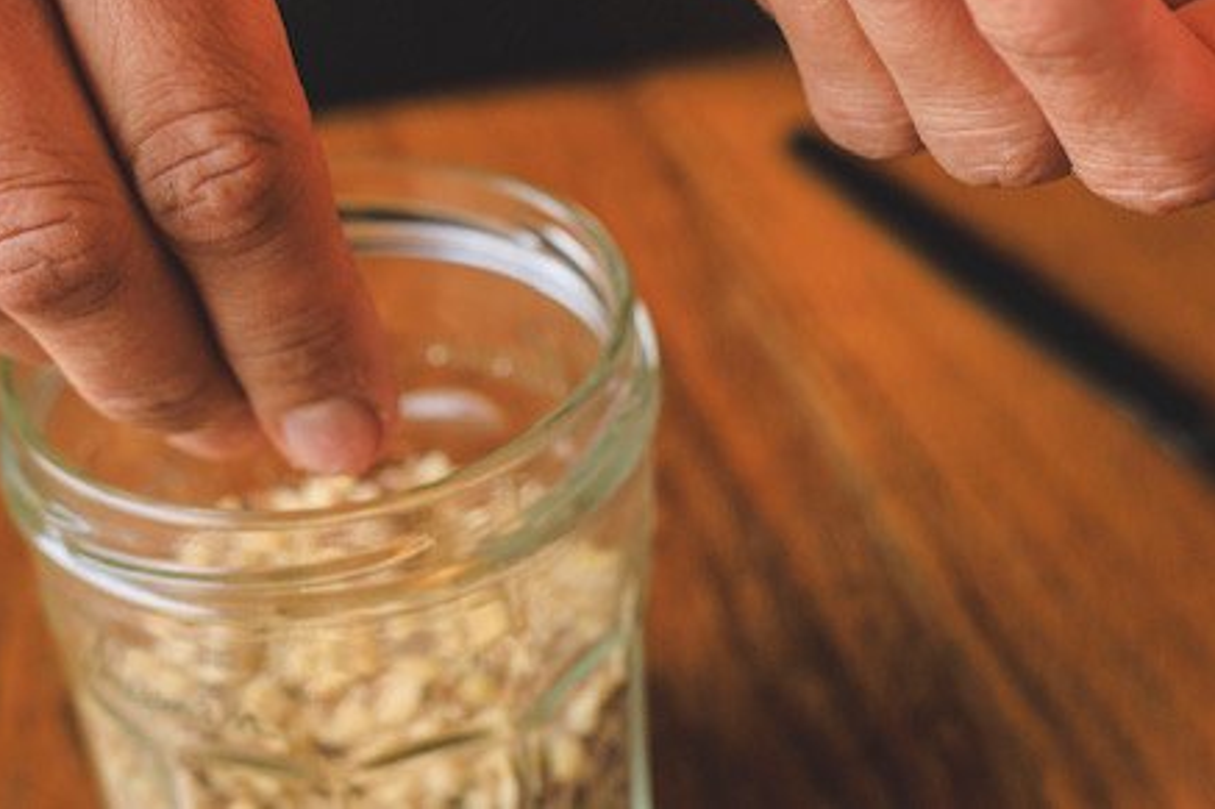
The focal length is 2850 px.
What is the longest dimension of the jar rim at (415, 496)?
It's about 7 centimeters long.

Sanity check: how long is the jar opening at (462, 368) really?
Roughly 8 centimeters.

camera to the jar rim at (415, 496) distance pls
Roughly 28 centimeters.

